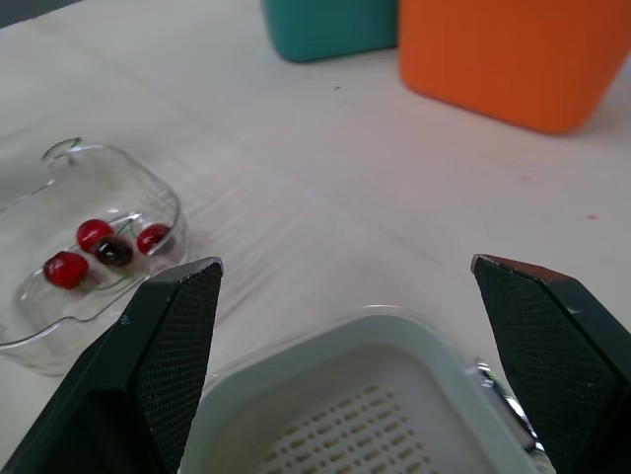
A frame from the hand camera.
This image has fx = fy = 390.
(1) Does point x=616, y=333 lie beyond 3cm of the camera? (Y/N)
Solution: Y.
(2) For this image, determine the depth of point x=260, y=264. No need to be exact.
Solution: Somewhere near 33cm.
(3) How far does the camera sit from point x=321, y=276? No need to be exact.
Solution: Maybe 32cm.
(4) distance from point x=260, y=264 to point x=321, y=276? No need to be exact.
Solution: 5cm
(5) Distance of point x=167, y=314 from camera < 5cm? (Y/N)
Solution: N.
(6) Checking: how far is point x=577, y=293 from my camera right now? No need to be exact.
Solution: It's about 7cm away.
